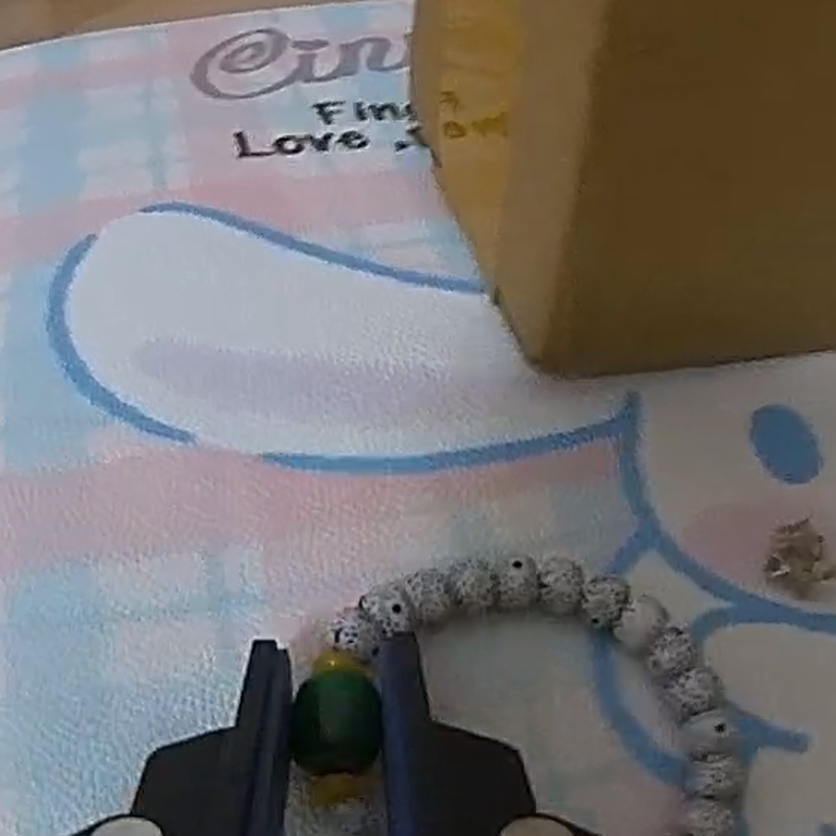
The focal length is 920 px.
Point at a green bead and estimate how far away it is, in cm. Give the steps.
Position in the image: (337, 712)
Endpoints: (336, 671), (336, 774)
Apparent size = 774 − 671 = 103 px
Actual size ≈ 1.4 cm
Depth = focal length × actual size / apparent size = 920 × 1.4 / 103 = 12.5 cm
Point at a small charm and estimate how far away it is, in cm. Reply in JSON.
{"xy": [799, 565], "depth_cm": 14.5}
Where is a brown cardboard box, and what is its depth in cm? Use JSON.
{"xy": [790, 48], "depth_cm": 11.4}
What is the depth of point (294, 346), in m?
0.176
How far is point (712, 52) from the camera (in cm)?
11.4
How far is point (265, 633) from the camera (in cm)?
13.7
